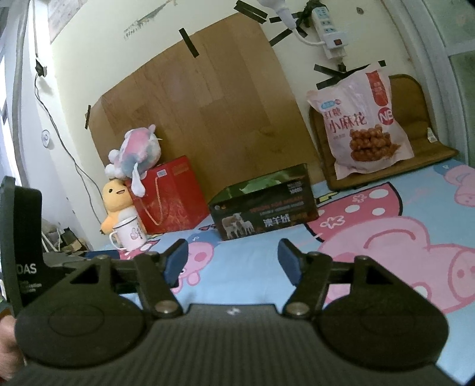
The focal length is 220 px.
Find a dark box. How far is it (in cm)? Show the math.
Position in the image: (278, 200)
Edge pixels: (211, 215), (312, 191)
Apparent size = √((312 − 211)² + (215 − 191)²) = 104 px
Actual size ≈ 19.8 cm
Distance = focal length × actual size ÷ apparent size = 220 × 19.8 ÷ 104 = 41.9 cm
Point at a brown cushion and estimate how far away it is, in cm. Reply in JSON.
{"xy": [409, 107], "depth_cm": 43.5}
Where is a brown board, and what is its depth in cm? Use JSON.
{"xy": [223, 107], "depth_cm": 59.0}
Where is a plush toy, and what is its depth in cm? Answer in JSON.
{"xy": [139, 153], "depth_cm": 58.1}
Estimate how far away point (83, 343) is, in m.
0.04
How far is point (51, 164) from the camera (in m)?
0.72
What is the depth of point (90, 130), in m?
0.77
